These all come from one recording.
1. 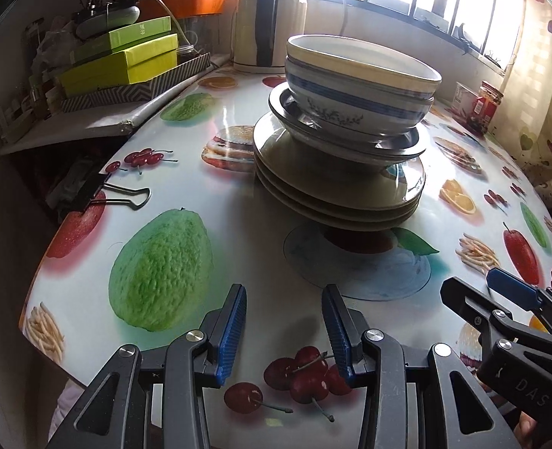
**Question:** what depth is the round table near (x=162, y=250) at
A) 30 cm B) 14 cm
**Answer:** B) 14 cm

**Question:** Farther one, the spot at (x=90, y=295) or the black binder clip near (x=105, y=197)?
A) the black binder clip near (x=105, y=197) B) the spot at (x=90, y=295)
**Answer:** A) the black binder clip near (x=105, y=197)

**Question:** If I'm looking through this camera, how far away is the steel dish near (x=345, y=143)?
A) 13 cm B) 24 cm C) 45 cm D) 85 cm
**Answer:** A) 13 cm

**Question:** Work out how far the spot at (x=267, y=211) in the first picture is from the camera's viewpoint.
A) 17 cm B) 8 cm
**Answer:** A) 17 cm

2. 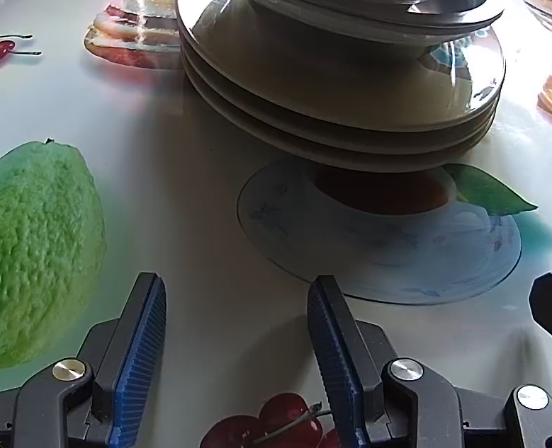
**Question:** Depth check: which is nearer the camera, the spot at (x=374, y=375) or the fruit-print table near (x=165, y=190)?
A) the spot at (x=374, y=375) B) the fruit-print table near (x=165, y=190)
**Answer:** A) the spot at (x=374, y=375)

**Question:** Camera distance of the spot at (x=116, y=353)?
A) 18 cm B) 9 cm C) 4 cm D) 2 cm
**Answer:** B) 9 cm

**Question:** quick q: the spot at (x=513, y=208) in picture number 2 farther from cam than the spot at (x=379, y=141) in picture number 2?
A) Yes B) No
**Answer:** A) Yes

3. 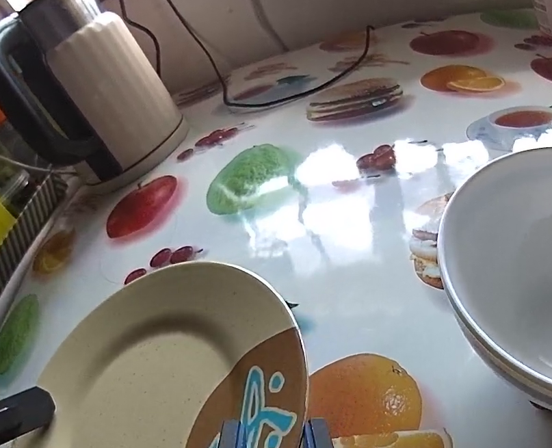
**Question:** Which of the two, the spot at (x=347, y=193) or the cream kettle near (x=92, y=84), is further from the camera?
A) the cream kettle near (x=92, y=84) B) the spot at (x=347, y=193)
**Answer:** A) the cream kettle near (x=92, y=84)

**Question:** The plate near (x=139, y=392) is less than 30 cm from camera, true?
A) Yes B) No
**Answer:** A) Yes

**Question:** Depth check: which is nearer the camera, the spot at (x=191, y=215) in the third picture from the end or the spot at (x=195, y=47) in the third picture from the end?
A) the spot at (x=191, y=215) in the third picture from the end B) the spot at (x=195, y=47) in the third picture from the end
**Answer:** A) the spot at (x=191, y=215) in the third picture from the end

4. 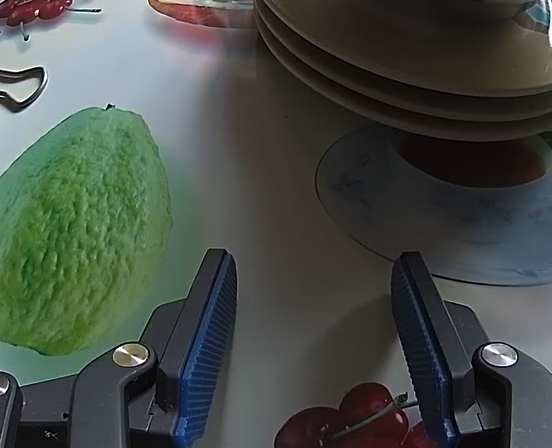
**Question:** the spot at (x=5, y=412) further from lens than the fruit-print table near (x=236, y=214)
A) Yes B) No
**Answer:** B) No

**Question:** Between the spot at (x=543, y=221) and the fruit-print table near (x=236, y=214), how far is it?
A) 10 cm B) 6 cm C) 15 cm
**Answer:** A) 10 cm

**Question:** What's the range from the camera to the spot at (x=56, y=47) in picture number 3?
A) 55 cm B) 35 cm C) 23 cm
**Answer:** B) 35 cm

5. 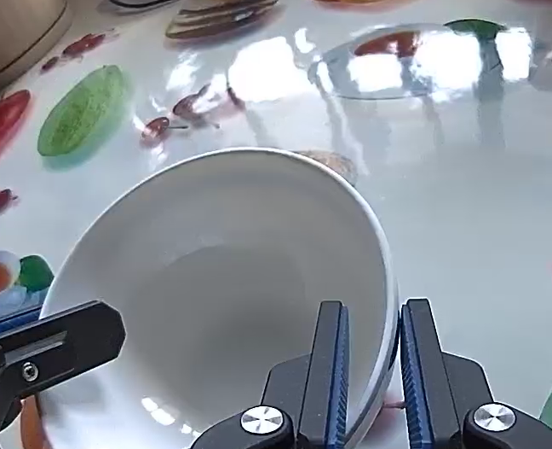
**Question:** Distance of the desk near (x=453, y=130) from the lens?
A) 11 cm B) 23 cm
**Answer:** B) 23 cm

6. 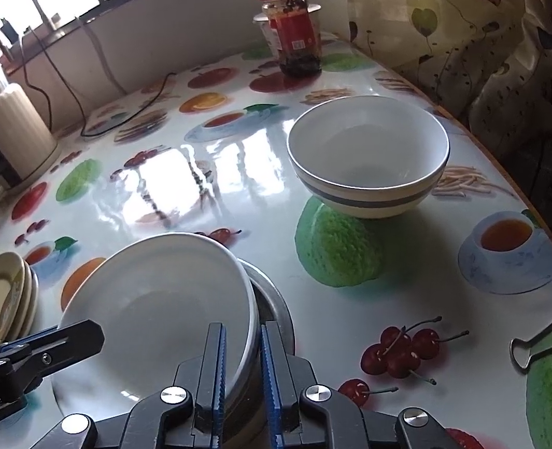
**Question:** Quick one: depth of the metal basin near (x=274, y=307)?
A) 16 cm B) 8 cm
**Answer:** A) 16 cm

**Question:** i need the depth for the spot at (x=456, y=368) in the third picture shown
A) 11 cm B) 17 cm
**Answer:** B) 17 cm

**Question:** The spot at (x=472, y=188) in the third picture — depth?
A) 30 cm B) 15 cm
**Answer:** B) 15 cm

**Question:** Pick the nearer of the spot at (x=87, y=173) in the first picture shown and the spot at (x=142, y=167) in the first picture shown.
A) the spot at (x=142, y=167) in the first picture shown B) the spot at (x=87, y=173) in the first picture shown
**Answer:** A) the spot at (x=142, y=167) in the first picture shown

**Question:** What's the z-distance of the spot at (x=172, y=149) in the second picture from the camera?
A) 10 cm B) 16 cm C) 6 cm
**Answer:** B) 16 cm

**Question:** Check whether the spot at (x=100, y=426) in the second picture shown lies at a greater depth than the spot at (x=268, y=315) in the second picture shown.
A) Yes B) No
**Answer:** B) No

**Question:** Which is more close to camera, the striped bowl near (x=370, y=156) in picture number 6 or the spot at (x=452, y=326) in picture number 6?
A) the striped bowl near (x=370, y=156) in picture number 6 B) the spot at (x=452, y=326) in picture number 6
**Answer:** B) the spot at (x=452, y=326) in picture number 6

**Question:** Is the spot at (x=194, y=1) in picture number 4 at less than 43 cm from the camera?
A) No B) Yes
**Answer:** B) Yes

